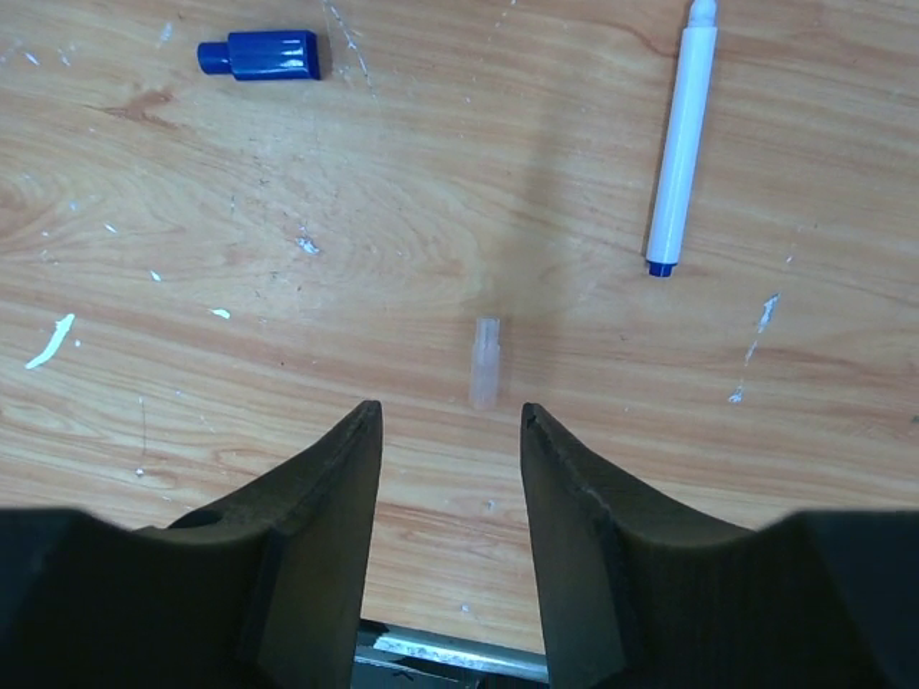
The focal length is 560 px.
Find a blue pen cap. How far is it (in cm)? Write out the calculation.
Pixel: (260, 56)
Edge pixels: (198, 55), (318, 55)
Size in pixels = 318 − 198 = 120 px
Physical size ≈ 3.5 cm
Distance = focal length × physical size ÷ size in pixels = 560 × 3.5 ÷ 120 = 16.3 cm
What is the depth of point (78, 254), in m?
0.20
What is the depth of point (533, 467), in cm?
11.5
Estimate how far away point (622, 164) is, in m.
0.17
